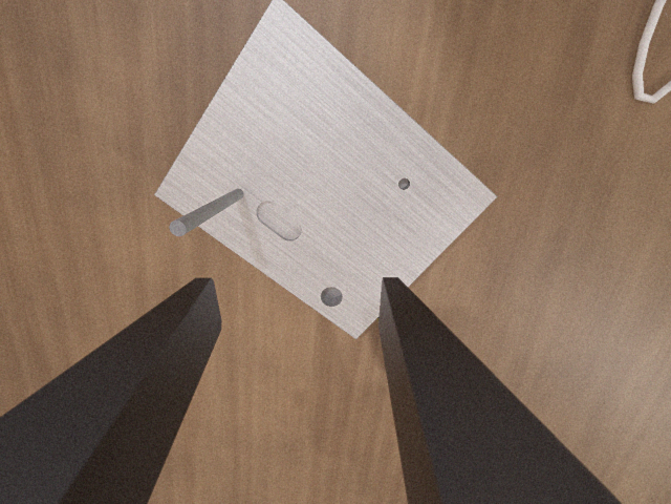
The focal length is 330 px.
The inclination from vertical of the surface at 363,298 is 90°.
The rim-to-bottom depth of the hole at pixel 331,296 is 0.01 m.
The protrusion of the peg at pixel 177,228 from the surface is 0.07 m.
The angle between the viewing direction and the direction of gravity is 20°.
